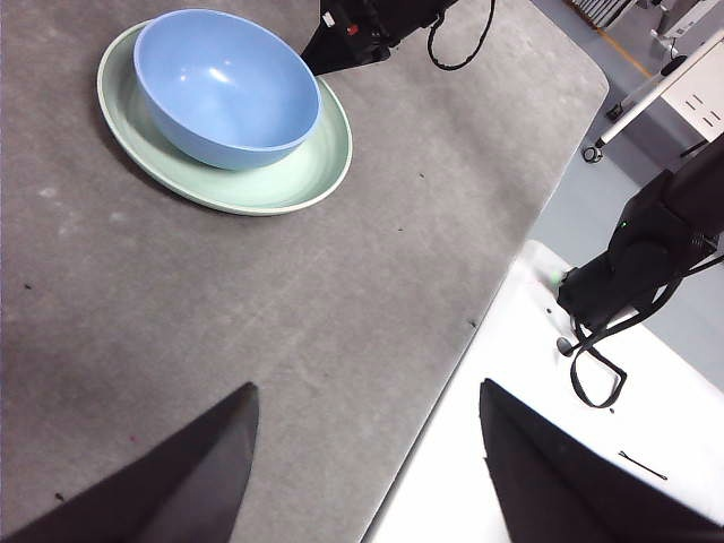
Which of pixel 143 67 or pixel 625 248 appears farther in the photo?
pixel 625 248

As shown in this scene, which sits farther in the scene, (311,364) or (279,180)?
(279,180)

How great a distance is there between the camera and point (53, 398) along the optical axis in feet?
0.934

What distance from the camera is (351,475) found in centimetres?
34.2

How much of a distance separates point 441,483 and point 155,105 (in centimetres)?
32.9

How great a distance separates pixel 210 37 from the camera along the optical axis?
0.423m

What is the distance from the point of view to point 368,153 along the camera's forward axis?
1.647ft

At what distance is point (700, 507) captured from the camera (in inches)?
18.87

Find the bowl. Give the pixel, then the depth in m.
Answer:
[227, 85], 0.449 m

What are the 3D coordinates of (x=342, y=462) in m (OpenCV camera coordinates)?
(-0.019, 0.127, 0.344)

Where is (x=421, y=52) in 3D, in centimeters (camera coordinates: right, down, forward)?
(6.2, -26.9, 63.0)

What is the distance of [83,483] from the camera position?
0.273 meters

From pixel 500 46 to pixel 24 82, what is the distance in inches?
23.43

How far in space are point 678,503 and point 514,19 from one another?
0.856m

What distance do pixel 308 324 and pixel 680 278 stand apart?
0.980ft

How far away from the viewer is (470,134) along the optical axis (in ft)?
1.958

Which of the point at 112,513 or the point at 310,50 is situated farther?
the point at 310,50

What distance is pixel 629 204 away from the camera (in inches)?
17.92
